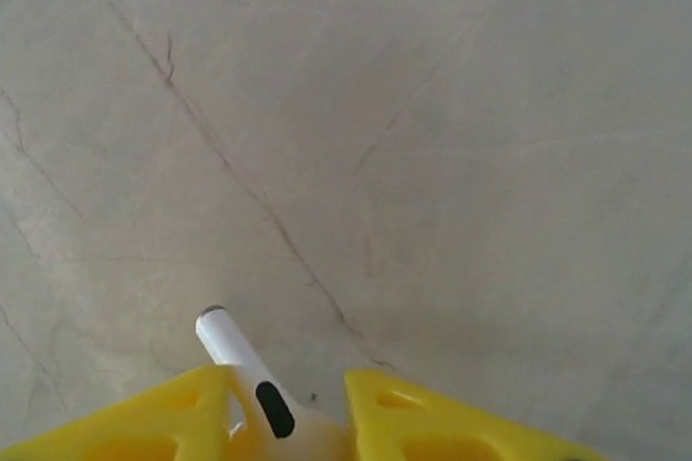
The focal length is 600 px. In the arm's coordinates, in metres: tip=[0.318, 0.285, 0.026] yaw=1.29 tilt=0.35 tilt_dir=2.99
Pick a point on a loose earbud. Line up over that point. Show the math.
Loose earbud: pixel (283, 454)
Going straight down, the gripper lands at: (288, 402)
Offset right in the image: about -0.001 m
Offset up in the image: about -0.005 m
Image right, in the arm's axes = (cos(yaw), sin(yaw)) = (cos(1.29), sin(1.29)) = (0.277, 0.961)
Image up, in the arm's axes = (-sin(yaw), cos(yaw)) = (-0.961, 0.277)
Move = offset right * image right + offset up * image up = -0.001 * (0.277, 0.961) + (-0.005) * (-0.961, 0.277) = (0.005, -0.002) m
Goal = tip + move = (0.318, 0.285) + (0.005, -0.002) = (0.323, 0.283) m
Distance to move = sqrt(0.005^2 + (-0.002)^2) = 0.005 m
Lined up before moving (within 0.02 m)? 0.005 < 0.02, so yes
